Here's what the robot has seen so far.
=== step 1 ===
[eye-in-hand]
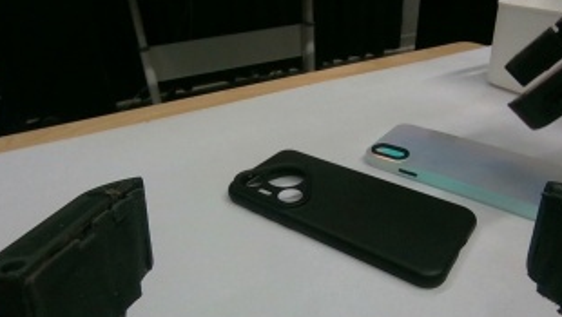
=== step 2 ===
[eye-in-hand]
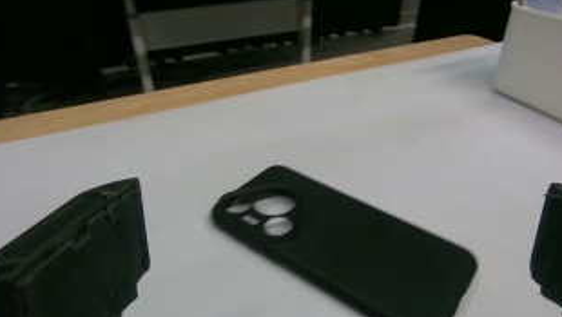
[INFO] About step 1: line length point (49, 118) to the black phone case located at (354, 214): 6.3 ft.
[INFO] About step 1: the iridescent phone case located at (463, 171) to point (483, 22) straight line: 3.9 ft.
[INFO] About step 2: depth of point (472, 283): 0.7 ft.
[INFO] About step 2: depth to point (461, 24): 4.4 ft.
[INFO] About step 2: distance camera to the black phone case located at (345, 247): 0.8 ft.
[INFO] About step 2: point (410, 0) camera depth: 8.5 ft.
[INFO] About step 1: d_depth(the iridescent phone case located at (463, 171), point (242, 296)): 0.3 ft.
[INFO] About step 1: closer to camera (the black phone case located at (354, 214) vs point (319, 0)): The black phone case located at (354, 214).
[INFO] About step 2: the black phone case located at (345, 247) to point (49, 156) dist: 0.9 ft.
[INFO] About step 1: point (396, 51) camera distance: 9.0 ft.
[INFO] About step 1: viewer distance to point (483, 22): 4.2 ft.
